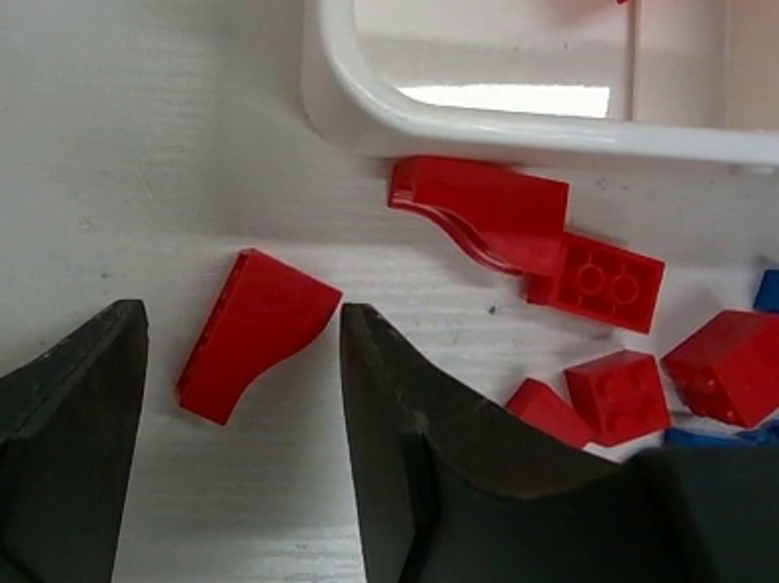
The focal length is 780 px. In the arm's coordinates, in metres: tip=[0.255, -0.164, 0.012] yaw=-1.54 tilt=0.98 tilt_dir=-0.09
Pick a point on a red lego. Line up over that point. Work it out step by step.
Red lego: pixel (272, 308)
Spot straight below the gripper: (254, 319)
Gap right in the picture: about 0.002 m
Gap up in the picture: about 0.002 m
Picture right, in the arm's axes = (cos(yaw), sin(yaw)) = (cos(-1.54), sin(-1.54)) = (0.031, -1.000)
Picture up, in the arm's axes = (-sin(yaw), cos(yaw)) = (1.000, 0.031)
Move = gap right * picture right + gap up * picture up = 0.002 * (0.031, -1.000) + 0.002 * (1.000, 0.031) = (0.002, -0.002) m
Goal = tip + move = (0.255, -0.164) + (0.002, -0.002) = (0.257, -0.166) m
Distance to move = sqrt(0.002^2 + (-0.002)^2) = 0.003 m
Lined up to begin with (within 0.02 m)? 0.003 < 0.02, so yes
